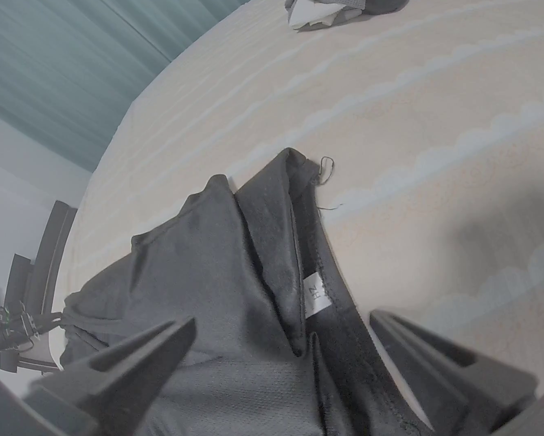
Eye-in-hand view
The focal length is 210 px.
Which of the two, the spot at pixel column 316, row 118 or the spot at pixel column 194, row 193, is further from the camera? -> The spot at pixel column 194, row 193.
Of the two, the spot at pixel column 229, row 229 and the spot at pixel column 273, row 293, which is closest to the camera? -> The spot at pixel column 273, row 293.
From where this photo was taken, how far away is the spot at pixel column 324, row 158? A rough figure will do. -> Around 14 cm.
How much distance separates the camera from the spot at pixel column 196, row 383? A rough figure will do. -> Around 12 cm.
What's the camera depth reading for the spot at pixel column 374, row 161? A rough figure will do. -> Around 12 cm.
